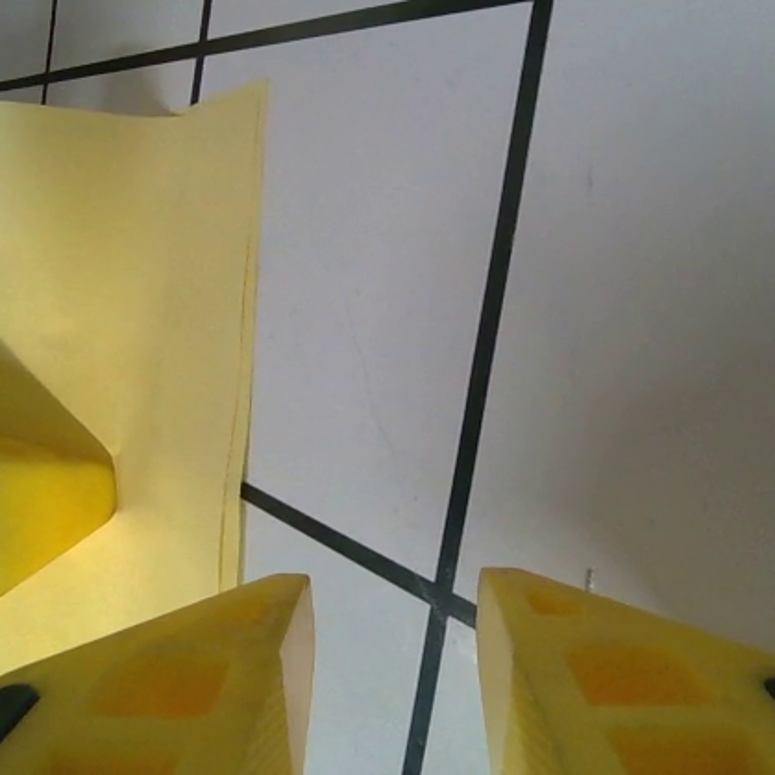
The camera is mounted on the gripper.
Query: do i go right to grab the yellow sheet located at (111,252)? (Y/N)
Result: N.
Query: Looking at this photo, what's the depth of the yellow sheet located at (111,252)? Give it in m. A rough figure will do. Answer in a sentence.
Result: I'd estimate 0.19 m.
